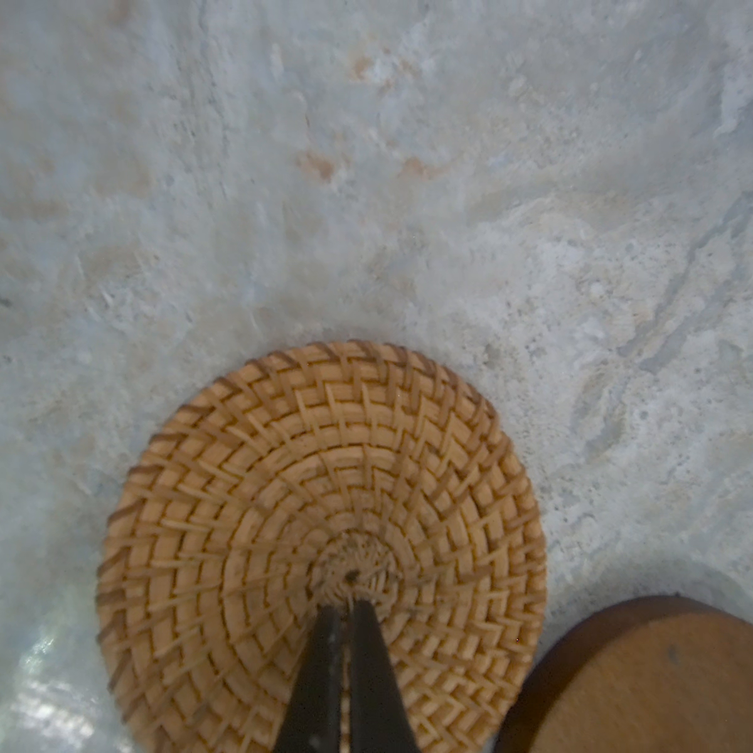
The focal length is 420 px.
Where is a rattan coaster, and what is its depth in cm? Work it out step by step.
Pixel: (266, 488)
Edge pixels: (103, 546), (544, 546)
Span in the image = 544 − 103 = 441 px
True span ≈ 10.2 cm
Distance = focal length × true span / span in the image = 420 × 10.2 / 441 = 9.7 cm
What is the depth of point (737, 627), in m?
0.112
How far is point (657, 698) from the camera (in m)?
0.108
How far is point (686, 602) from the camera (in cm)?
11.6
